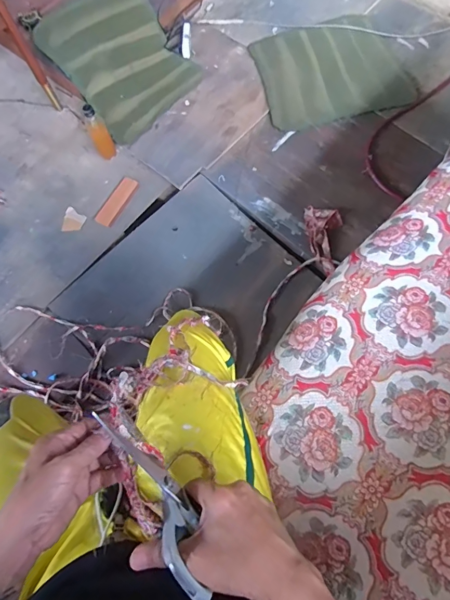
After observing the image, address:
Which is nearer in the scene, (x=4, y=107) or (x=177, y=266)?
(x=177, y=266)

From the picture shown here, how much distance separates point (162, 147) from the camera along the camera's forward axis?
4.137ft

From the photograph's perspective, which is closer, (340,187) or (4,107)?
(340,187)

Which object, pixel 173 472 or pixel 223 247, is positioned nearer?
pixel 173 472

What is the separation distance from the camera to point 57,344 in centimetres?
108.8

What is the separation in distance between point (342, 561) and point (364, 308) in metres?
0.35

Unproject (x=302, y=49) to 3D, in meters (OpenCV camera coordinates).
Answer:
(0.277, -0.895, 1.376)

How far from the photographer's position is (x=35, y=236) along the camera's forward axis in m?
1.20

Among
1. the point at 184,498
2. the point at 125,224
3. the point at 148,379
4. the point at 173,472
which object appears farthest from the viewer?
the point at 125,224

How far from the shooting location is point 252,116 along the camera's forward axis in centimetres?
127.9

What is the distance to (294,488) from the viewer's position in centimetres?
53.2

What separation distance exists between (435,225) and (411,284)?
126 millimetres

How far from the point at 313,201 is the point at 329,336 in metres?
0.68

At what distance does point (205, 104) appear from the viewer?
4.320ft

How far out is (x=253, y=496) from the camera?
38.1 cm

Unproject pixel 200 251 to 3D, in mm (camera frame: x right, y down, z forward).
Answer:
(-72, -144, 1154)

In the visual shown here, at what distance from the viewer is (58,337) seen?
3.589 feet

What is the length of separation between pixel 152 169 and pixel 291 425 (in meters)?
0.96

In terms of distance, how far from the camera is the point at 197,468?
46.5 cm

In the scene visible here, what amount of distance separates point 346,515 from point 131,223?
0.97 meters

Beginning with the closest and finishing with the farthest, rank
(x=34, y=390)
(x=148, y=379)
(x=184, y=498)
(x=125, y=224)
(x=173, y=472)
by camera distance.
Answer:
(x=184, y=498) → (x=173, y=472) → (x=148, y=379) → (x=34, y=390) → (x=125, y=224)

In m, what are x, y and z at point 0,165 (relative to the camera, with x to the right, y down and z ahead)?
(-0.764, -0.457, 1.310)

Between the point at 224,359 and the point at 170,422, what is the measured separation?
14.8 centimetres
